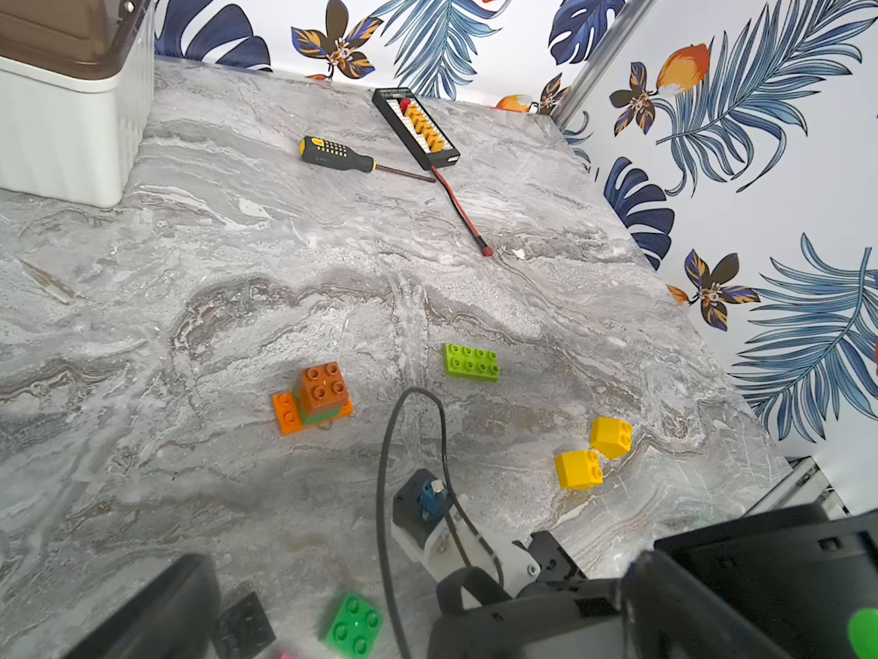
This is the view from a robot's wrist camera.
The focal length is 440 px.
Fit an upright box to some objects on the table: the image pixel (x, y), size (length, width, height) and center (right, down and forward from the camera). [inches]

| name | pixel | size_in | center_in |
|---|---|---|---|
| yellow toy brick | [579, 470] | [1.6, 1.3, 0.8] | [5.7, 5.5, 18.4] |

